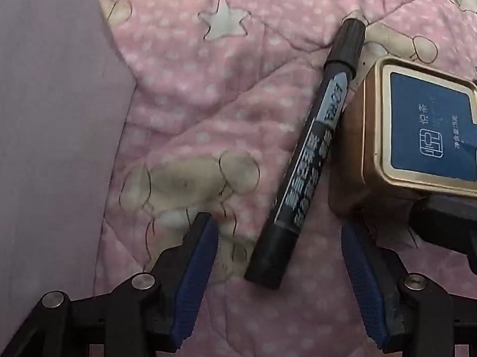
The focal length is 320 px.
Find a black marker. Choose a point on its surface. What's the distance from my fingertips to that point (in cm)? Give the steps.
Where the fingertips would meet: pixel (278, 221), depth ~ 13.1 cm
Black marker: pixel (283, 226), depth ~ 11.0 cm
Forward = object depth - fingertip depth = 11.0 - 13.1 = -2.1 cm
Right of the fingertips ~ 0.2 cm
Down from the fingertips ~ -0.4 cm
Total distance = sqrt(forward**2 + right**2 + down**2) = sqrt((-2.1)**2 + 0.2**2 + (-0.4)**2) = 2.1 cm
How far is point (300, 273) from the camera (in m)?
0.12
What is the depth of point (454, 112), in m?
0.10
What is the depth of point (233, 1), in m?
0.16
